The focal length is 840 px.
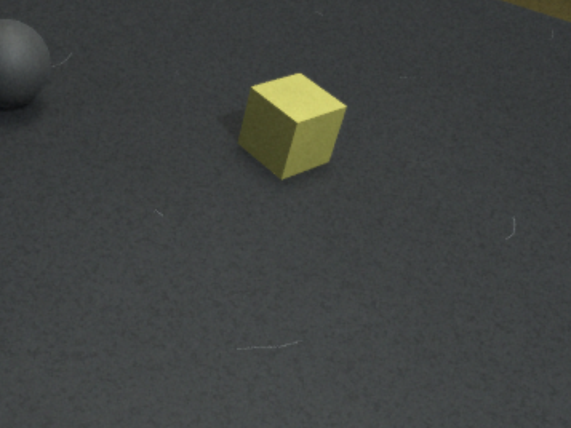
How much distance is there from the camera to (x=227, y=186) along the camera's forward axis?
373 mm

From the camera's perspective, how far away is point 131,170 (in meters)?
0.366

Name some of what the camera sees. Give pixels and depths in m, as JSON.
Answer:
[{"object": "cube", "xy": [290, 125], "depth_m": 0.370}]

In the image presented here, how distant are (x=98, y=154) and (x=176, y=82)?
80 mm

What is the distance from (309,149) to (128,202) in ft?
0.292

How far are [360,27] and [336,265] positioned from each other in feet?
0.751

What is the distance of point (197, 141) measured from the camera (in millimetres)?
395

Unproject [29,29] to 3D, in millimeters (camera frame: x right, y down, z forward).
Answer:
(-115, -83, 367)

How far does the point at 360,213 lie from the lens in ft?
1.246

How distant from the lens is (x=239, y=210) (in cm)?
36.2

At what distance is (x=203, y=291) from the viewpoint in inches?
12.53

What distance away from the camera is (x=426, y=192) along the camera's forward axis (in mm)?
404

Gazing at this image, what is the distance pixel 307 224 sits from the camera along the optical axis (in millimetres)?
365

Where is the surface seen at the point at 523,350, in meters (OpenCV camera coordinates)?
(0.091, 0.053, 0.335)
